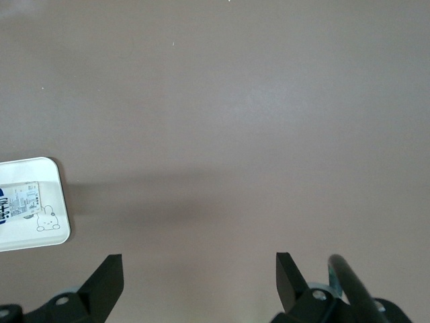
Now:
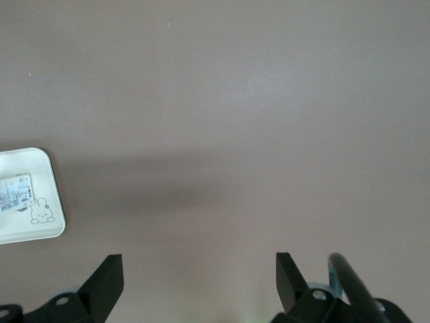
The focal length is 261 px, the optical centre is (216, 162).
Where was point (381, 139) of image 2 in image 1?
[374, 150]
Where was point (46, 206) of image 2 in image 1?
[52, 213]
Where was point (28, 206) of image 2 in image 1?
[35, 214]
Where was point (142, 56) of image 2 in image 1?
[147, 72]
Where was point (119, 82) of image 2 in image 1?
[126, 96]
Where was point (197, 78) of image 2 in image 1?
[199, 92]
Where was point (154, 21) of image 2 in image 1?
[160, 40]
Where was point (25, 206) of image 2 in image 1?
[32, 214]
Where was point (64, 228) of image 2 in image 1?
[68, 235]
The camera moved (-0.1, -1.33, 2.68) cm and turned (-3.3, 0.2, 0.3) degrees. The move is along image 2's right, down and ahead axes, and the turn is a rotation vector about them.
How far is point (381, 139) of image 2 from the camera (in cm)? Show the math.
Same point in image 1: (374, 150)
Lens distortion: small
Corrected for the turn = (374, 150) rotated by (3.3, -0.2, -0.3) degrees = (373, 134)
Parallax in x = 373 - 381 = -8 px, too small to triangulate
Depth by eye ≈ 57.3 cm
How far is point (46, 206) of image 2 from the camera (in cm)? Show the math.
Same point in image 1: (52, 213)
Lens distortion: small
Corrected for the turn = (52, 213) rotated by (3.3, -0.2, -0.3) degrees = (53, 198)
Parallax in y = 198 - 206 = -8 px, too small to triangulate
Depth by eye ≈ 61.5 cm
